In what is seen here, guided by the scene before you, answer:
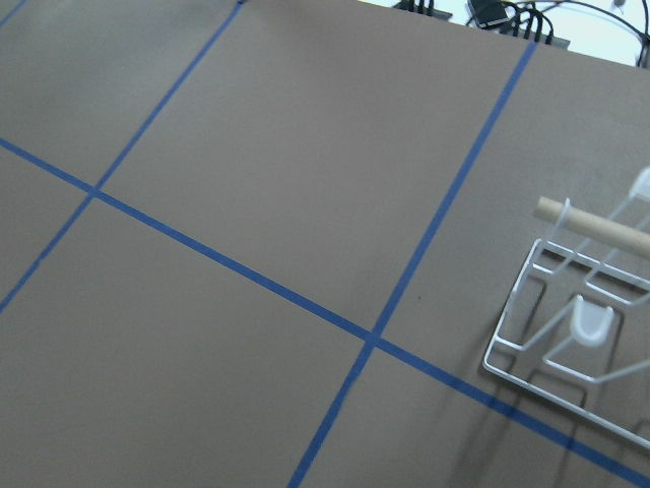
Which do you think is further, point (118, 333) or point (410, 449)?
point (118, 333)

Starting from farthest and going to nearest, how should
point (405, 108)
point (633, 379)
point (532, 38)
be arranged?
1. point (532, 38)
2. point (405, 108)
3. point (633, 379)

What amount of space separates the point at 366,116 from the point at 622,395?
37.9 cm

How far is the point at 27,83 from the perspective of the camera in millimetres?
701

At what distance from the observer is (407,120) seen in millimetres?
543

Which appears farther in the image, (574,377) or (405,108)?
(405,108)

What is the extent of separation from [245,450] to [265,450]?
0.063 ft

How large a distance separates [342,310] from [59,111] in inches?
19.99

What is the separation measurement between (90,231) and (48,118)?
21.9 centimetres

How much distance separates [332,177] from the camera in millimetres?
529

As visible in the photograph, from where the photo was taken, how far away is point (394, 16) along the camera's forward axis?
615 mm

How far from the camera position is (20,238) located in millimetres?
578

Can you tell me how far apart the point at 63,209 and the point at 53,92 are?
0.22 meters

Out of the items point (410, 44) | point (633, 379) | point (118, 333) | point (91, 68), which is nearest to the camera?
point (633, 379)

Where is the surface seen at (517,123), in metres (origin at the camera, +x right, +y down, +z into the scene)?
(0.209, -0.130, 0.513)

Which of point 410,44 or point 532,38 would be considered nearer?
point 410,44

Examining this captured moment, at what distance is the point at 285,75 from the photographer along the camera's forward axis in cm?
60.8

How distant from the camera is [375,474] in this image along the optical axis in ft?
1.30

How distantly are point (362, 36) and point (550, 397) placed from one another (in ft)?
1.56

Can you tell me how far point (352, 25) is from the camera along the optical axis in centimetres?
62.2

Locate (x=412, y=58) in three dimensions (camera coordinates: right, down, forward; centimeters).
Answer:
(10.7, -22.7, 57.9)

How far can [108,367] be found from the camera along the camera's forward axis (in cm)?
48.3

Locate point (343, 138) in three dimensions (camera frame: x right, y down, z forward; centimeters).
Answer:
(2.1, -12.1, 54.9)
